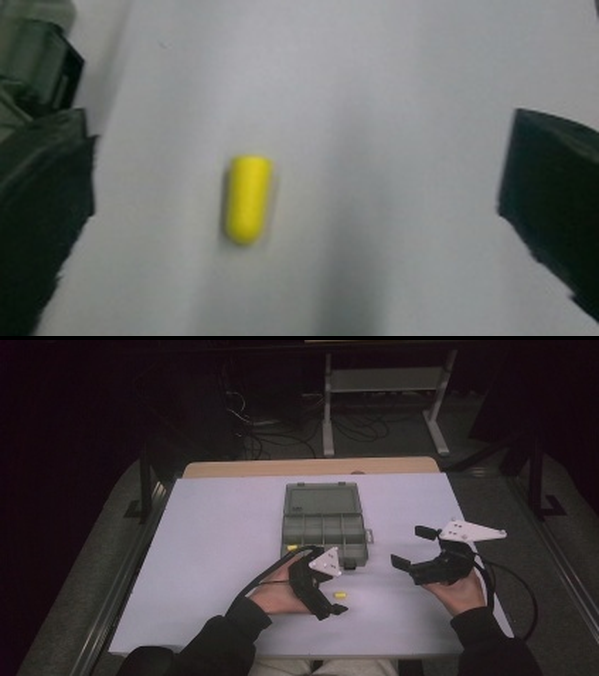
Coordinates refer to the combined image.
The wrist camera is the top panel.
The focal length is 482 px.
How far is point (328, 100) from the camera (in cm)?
16.4
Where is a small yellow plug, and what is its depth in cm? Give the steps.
Location: (248, 198)
Edges: (244, 244), (251, 156)
Span in the image = √((251 − 244)² + (244 − 156)²) = 88 px
Real span ≈ 2.5 cm
Distance from the camera = focal length × real span / span in the image = 482 × 2.5 / 88 = 13.7 cm
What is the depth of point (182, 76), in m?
0.168
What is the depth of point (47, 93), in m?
0.140
